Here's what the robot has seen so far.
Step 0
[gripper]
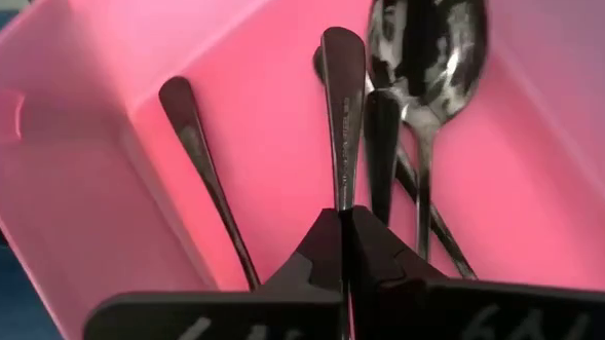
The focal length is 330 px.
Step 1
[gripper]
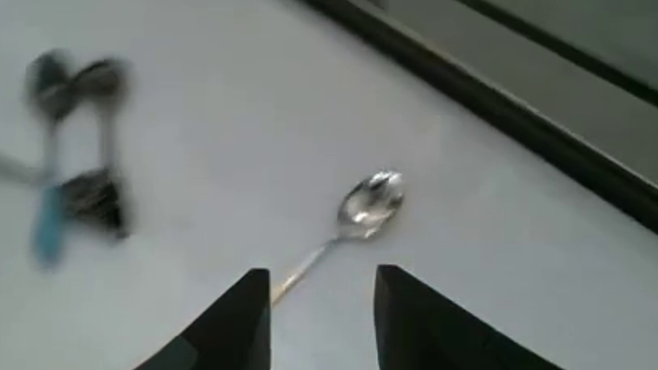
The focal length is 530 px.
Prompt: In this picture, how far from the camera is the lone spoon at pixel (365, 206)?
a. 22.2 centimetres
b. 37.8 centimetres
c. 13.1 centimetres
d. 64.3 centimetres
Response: b.

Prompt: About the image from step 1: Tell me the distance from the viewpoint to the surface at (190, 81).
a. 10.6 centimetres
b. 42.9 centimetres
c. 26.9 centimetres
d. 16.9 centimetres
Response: b.

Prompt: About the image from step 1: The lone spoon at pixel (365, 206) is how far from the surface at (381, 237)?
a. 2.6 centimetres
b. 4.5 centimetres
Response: a.

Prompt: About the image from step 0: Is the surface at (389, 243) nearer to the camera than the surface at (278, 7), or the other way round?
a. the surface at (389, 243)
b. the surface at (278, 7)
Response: a.

